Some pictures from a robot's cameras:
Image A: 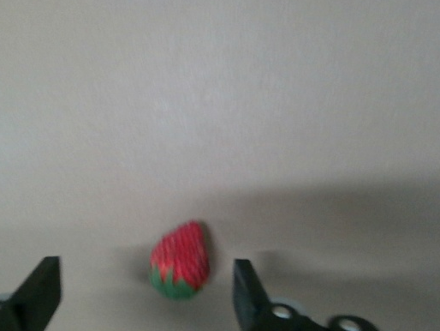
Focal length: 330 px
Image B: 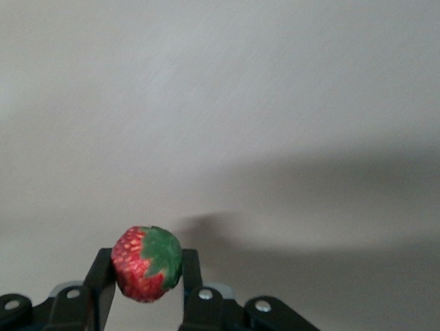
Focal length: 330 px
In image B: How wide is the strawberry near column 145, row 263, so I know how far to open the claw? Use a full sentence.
A grasp on the strawberry near column 145, row 263 requires a jaw opening of about 1.2 inches.
